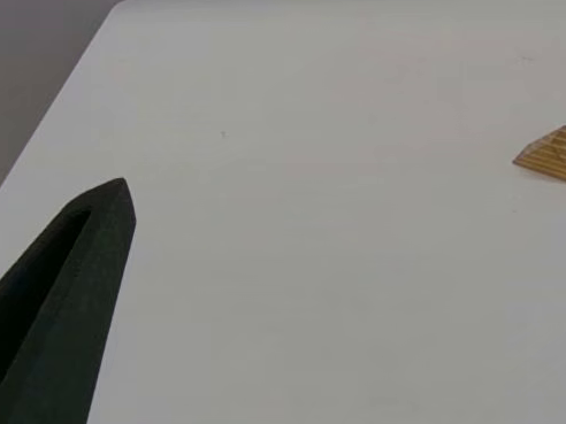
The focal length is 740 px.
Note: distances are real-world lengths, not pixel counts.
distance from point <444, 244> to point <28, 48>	55.5 cm
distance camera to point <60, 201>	49.2 cm
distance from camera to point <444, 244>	42.2 cm
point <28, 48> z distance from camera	80.6 cm
